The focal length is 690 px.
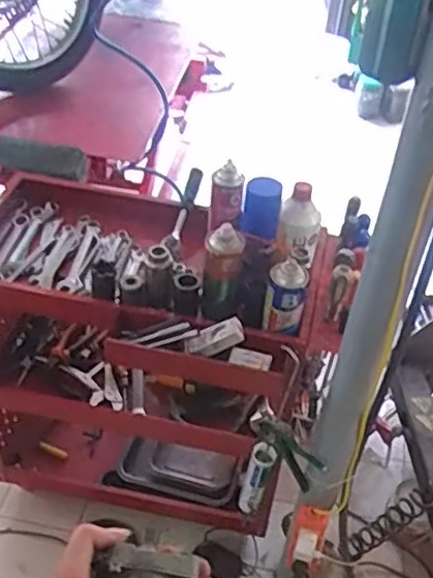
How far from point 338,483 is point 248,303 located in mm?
362

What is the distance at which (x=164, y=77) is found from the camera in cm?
192.2

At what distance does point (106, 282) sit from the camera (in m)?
1.21

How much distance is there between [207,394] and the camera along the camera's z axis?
1.47 metres

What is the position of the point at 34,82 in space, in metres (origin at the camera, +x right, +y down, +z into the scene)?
(-0.428, -0.481, 1.725)

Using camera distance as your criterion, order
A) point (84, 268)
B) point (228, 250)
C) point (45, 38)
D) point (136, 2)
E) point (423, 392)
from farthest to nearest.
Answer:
1. point (136, 2)
2. point (45, 38)
3. point (423, 392)
4. point (84, 268)
5. point (228, 250)

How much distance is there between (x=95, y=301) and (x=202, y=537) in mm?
685

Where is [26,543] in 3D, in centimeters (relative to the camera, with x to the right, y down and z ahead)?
(-43.0, 57.4, 151.3)

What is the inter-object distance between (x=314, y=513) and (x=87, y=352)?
58.8 centimetres

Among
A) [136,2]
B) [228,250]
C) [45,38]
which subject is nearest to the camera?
[228,250]

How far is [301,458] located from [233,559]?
449mm

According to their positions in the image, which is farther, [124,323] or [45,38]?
[45,38]

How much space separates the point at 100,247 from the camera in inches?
51.91

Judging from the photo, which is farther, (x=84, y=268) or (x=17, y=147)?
(x=17, y=147)

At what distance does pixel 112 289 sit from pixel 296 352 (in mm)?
340

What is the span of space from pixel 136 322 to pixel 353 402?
15.20 inches

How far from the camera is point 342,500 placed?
1.25 metres

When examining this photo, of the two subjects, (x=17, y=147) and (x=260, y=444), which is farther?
(x=17, y=147)

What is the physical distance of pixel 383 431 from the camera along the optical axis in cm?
172.0

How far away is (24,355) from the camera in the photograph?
145.4 cm

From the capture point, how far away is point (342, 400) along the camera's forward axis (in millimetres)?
1095

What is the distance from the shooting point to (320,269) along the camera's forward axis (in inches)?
51.05

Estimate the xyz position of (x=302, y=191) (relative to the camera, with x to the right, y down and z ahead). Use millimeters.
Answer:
(144, -159, 1180)
